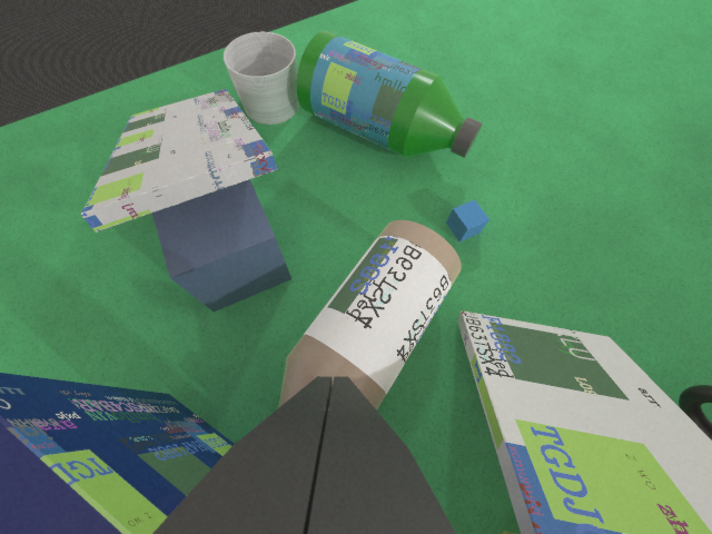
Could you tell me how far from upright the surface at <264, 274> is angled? Approximately 0°
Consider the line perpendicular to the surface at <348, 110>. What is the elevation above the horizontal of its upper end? Approximately 12°
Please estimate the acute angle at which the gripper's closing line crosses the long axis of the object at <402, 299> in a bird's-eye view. Approximately 56°
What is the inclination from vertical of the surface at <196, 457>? Approximately 0°
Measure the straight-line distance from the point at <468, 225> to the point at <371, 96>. Approximately 130 mm
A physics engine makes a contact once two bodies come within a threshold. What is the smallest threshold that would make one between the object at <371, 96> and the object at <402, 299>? Approximately 84 mm
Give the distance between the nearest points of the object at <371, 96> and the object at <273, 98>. Approximately 12 mm
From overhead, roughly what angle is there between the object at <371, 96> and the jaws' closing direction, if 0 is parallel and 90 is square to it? Approximately 30°
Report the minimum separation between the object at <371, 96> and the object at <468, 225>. Approximately 40 mm
